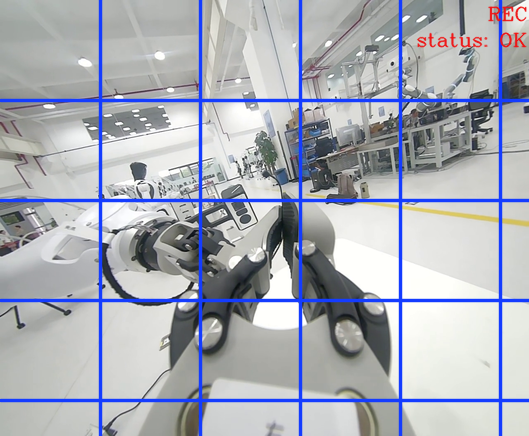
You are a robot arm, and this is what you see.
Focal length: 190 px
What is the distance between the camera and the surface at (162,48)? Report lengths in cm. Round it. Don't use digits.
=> five hundred fifteen centimetres
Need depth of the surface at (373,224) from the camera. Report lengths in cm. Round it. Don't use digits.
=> two hundred nineteen centimetres
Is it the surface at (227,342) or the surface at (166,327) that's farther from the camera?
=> the surface at (166,327)
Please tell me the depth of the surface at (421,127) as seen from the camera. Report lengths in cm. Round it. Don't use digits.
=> three hundred twelve centimetres
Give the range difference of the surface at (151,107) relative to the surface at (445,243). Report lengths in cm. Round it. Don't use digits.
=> four hundred eighty-nine centimetres
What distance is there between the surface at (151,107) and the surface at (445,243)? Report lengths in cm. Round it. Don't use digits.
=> eight hundred sixty centimetres
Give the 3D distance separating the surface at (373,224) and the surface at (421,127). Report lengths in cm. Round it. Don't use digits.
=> two hundred twenty centimetres
